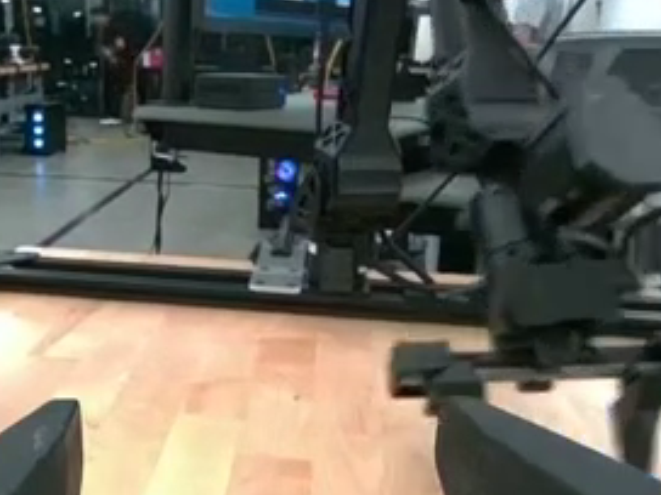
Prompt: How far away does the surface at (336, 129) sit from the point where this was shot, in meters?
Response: 0.732 meters.

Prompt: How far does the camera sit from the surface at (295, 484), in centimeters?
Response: 46.7 centimeters.

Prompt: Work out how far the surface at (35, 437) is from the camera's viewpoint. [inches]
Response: 3.4 inches.

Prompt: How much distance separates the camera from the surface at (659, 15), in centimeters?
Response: 455.8 centimeters.

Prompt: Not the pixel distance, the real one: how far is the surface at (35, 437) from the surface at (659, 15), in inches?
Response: 194.7 inches.

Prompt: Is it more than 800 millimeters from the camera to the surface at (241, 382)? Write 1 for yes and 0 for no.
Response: 0

